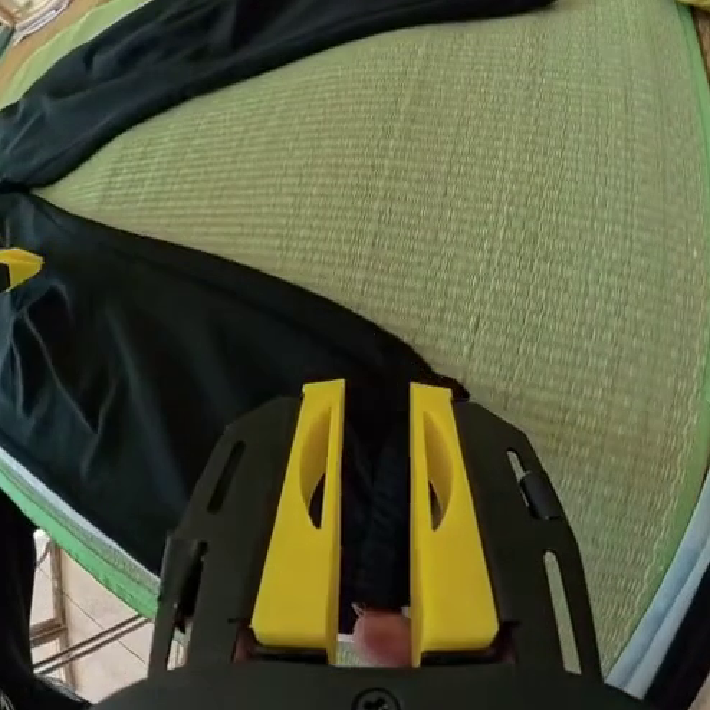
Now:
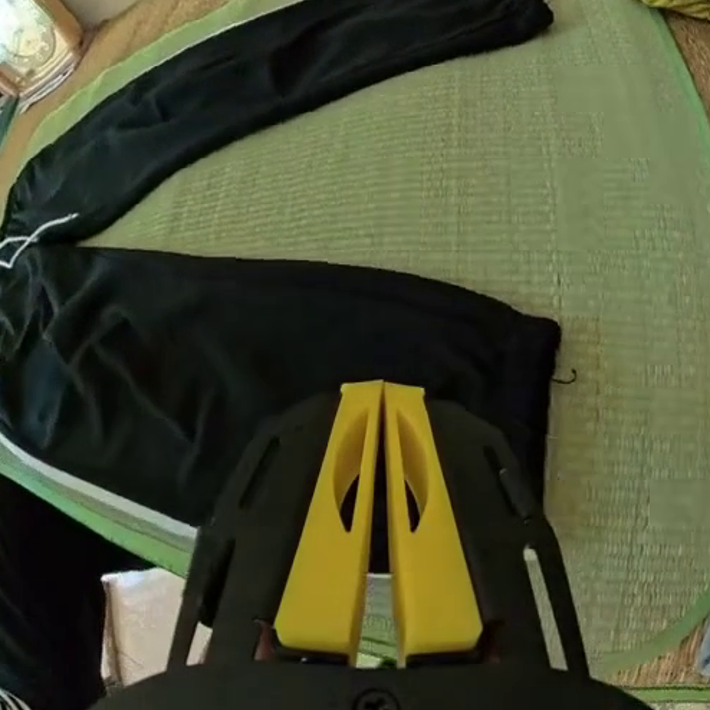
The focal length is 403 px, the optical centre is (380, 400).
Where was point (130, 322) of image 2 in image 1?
[59, 291]
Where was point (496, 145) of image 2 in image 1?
[444, 141]
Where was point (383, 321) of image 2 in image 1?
[271, 341]
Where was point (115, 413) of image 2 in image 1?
[36, 386]
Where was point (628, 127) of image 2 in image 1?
[615, 138]
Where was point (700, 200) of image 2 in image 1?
[685, 245]
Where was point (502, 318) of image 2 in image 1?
[397, 360]
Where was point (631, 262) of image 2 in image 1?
[574, 312]
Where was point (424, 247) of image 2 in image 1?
[333, 259]
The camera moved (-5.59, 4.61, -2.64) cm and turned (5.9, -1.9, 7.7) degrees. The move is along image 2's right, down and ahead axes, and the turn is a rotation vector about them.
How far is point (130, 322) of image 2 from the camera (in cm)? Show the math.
In image 1: (59, 291)
Lens distortion: too large to triangulate
Depth by eye ~ 32.0 cm
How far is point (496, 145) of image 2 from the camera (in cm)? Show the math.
In image 1: (444, 141)
Lens distortion: too large to triangulate
Depth by eye ~ 24.1 cm
